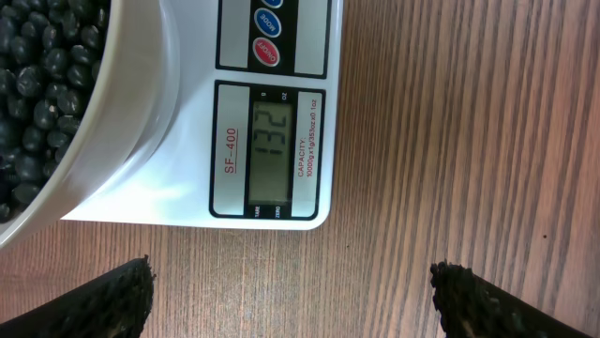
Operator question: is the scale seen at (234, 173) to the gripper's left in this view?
yes

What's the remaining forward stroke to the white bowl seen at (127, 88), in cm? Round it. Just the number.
1

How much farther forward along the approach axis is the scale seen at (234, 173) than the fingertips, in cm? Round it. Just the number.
7

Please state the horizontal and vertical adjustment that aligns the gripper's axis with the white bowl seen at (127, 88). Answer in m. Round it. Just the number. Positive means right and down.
[-0.05, -0.06]

